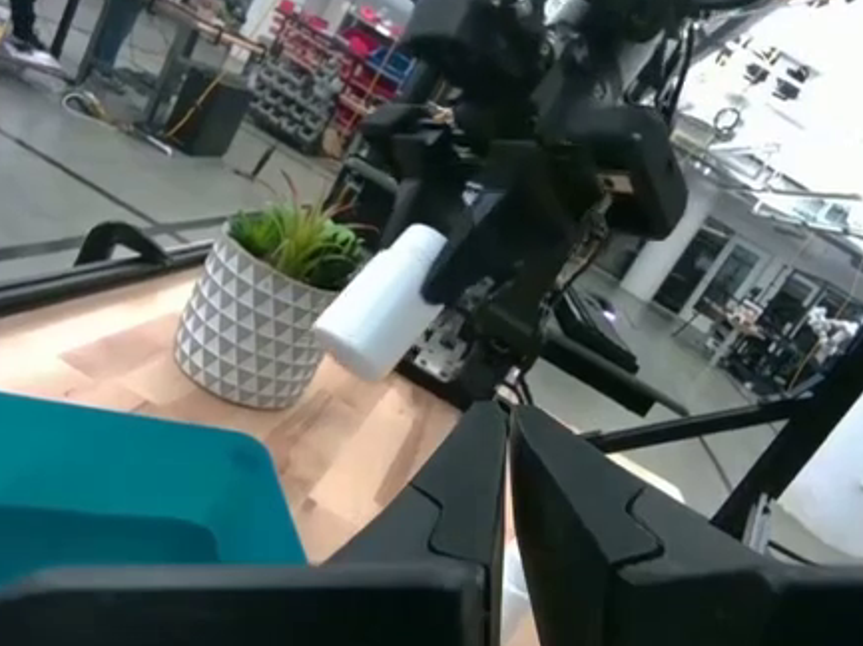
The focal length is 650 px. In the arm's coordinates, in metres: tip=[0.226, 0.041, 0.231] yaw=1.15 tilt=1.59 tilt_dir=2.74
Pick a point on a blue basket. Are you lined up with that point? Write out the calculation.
Blue basket: at (20, 485)
Spot straight below the gripper: below the image
Offset right in the image ≈ -0.150 m
Offset up in the image ≈ 0.221 m
Image right, in the arm's axes = (cos(yaw), sin(yaw)) = (cos(1.15), sin(1.15)) = (0.408, 0.913)
Image up, in the arm's axes = (-sin(yaw), cos(yaw)) = (-0.913, 0.408)
Move = offset right × image right + offset up × image up = -0.150 × (0.408, 0.913) + 0.221 × (-0.913, 0.408) = (-0.263, -0.047) m
New position = tip + move = (0.226, 0.041) + (-0.263, -0.047) = (-0.037, -0.006) m
Distance to move = √((-0.263)² + (-0.047)²) = 0.267 m
Lined up (within 0.02 m)? 0.267 ≥ 0.02, so no
